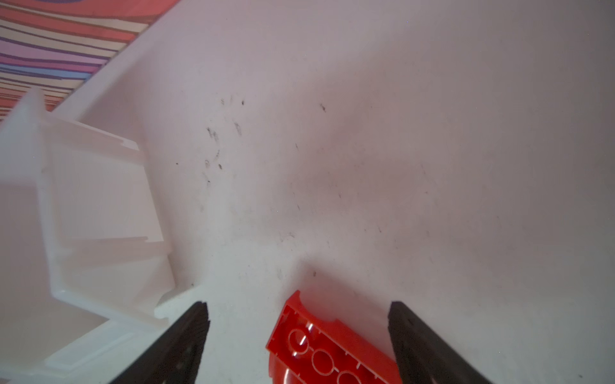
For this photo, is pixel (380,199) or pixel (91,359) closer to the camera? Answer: Between pixel (380,199) and pixel (91,359), the one more in the foreground is pixel (380,199).
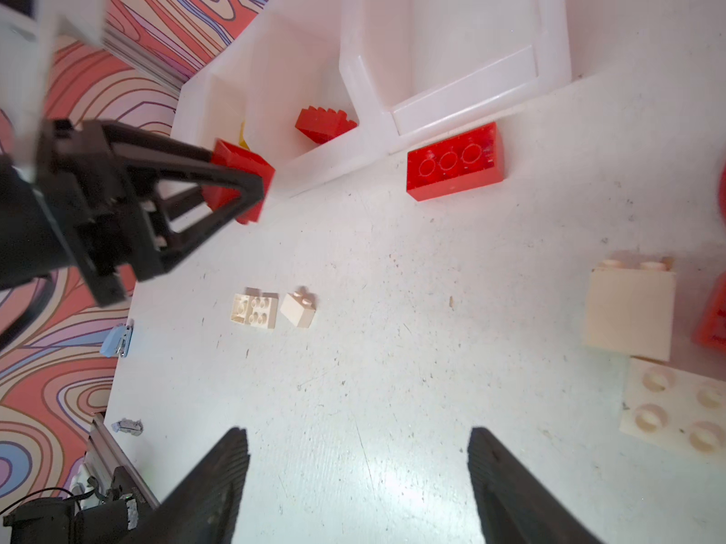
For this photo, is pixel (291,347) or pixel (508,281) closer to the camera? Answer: Between pixel (291,347) and pixel (508,281), the one more in the foreground is pixel (508,281).
